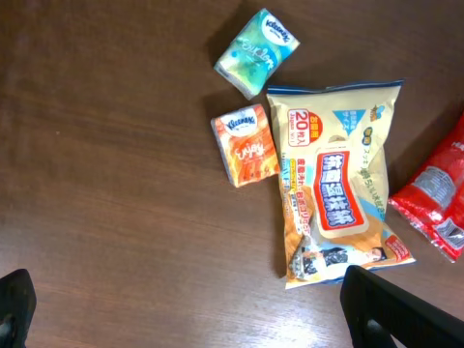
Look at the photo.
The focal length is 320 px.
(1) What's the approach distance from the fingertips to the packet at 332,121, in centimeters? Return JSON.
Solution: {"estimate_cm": 24.0}
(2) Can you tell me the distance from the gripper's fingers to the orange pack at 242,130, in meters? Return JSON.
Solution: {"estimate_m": 0.235}
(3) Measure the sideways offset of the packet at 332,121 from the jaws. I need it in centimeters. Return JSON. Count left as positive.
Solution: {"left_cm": -14.4}
